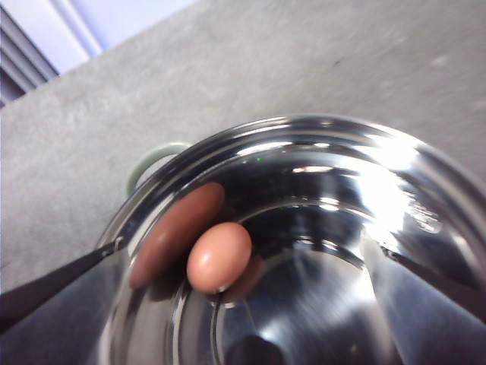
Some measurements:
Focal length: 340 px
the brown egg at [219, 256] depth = 23.4 cm
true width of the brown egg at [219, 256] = 5.4 cm
